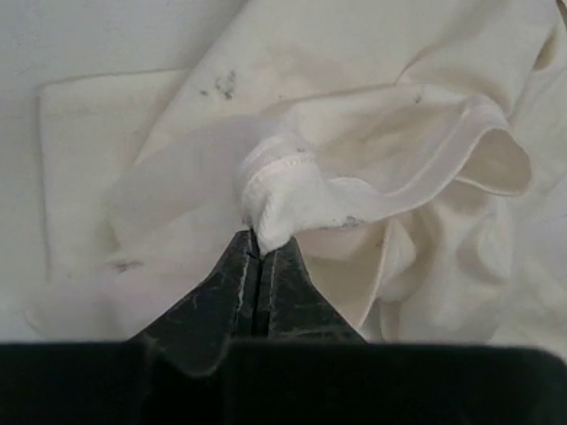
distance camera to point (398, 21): 33.1cm
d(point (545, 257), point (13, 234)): 35.2cm
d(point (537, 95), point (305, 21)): 15.6cm
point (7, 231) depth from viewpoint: 32.2cm
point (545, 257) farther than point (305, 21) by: 10.1cm
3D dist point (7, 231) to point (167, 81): 12.6cm
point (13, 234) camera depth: 32.2cm
